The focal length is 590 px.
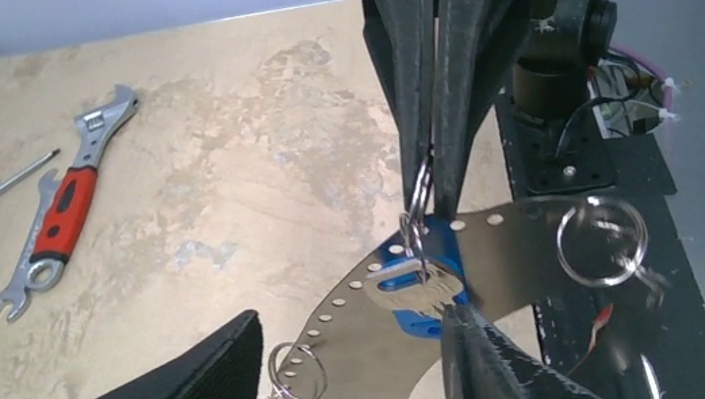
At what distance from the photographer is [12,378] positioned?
47.2 cm

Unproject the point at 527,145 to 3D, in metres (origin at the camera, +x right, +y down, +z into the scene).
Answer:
(0.149, -0.046, 0.491)

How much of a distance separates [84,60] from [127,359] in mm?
438

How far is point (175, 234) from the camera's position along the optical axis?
53.0 cm

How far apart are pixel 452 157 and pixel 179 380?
0.253ft

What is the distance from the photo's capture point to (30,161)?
639 millimetres

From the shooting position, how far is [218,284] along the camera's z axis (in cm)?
48.5

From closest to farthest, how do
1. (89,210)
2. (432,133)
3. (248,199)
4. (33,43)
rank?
(432,133), (248,199), (89,210), (33,43)

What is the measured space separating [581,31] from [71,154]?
513mm

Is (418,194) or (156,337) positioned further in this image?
(156,337)

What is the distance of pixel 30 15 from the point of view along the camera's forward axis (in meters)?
0.80

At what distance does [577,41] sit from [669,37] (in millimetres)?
200

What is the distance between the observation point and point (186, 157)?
0.59 metres

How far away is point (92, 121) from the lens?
0.64m

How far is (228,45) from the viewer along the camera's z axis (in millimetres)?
699

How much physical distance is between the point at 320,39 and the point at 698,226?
43.4 centimetres

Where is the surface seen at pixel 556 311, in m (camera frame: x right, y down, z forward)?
(0.145, 0.080, 0.403)

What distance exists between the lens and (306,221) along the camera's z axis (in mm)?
506

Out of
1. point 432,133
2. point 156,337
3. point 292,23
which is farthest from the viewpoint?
point 292,23

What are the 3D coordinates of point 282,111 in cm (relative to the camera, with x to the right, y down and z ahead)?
(-7.1, -8.9, 60.3)

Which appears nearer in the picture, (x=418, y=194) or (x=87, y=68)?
(x=418, y=194)

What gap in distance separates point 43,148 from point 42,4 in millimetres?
254

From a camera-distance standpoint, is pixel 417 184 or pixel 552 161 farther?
pixel 552 161
